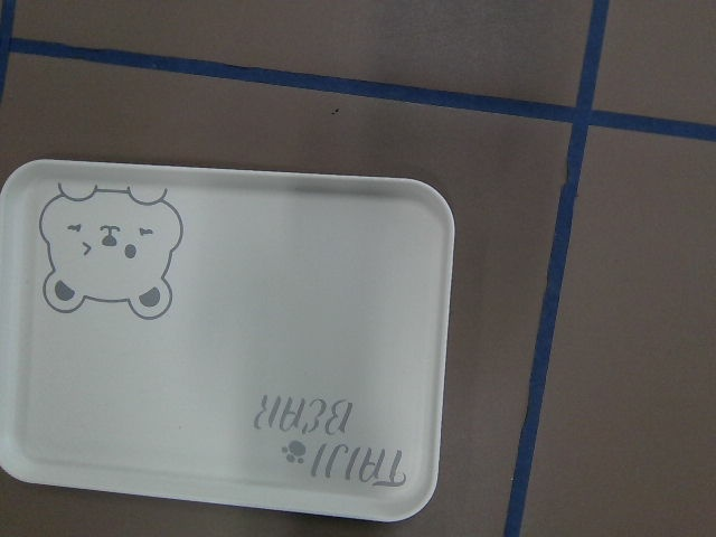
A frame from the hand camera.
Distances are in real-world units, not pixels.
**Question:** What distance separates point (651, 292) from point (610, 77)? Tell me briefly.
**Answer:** Close to 14.1 cm.

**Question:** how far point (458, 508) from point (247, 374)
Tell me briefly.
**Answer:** About 16.7 cm, straight-line.

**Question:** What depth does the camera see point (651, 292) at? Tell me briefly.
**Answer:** Roughly 33.4 cm.

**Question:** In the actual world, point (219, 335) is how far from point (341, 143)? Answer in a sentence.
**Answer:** The distance is about 15.4 cm.

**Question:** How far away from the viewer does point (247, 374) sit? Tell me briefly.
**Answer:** Approximately 35.3 cm.

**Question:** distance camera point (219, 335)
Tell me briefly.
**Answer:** Looks like 35.4 cm.

